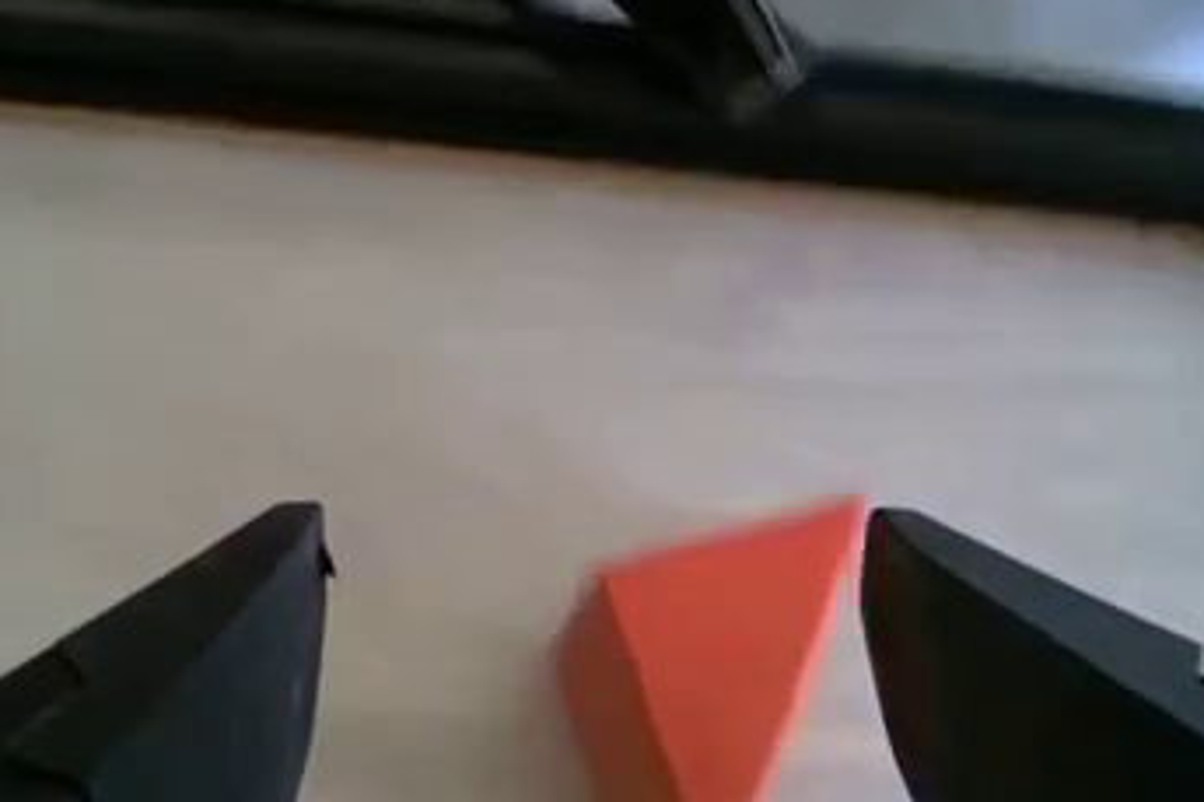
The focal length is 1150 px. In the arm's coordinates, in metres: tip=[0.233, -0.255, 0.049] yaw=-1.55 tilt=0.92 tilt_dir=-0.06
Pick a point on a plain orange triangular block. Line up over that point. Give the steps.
Plain orange triangular block: at (705, 614)
Spot straight below the gripper: (533, 726)
Offset right in the image ≈ 0.016 m
Offset up in the image ≈ 0.006 m
Image right, in the arm's axes = (cos(yaw), sin(yaw)) = (cos(-1.55), sin(-1.55)) = (0.021, -1.000)
Image up, in the arm's axes = (-sin(yaw), cos(yaw)) = (1.000, 0.021)
Move = offset right × image right + offset up × image up = 0.016 × (0.021, -1.000) + 0.006 × (1.000, 0.021) = (0.006, -0.016) m
New position = tip + move = (0.233, -0.255) + (0.006, -0.016) = (0.239, -0.271) m
Length of the move = √(0.006² + (-0.016)²) = 0.017 m
Lined up before the move (within 0.02 m)? 0.017 < 0.02, so yes
